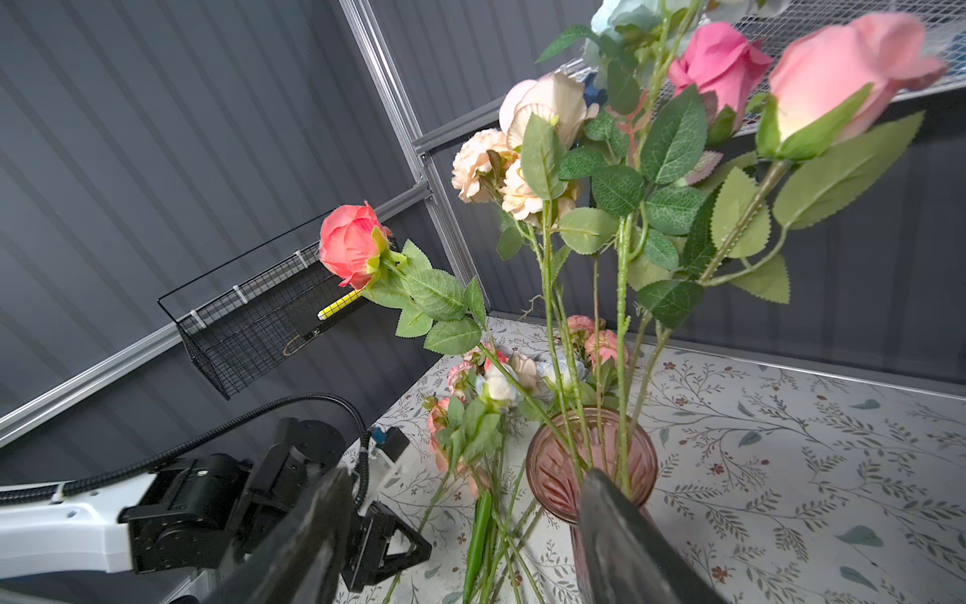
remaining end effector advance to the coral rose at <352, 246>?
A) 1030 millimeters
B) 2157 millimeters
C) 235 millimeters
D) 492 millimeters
C) 235 millimeters

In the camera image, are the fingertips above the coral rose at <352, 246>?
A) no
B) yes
A) no

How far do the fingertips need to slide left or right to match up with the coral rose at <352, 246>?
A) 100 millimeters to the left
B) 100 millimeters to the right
A) 100 millimeters to the left

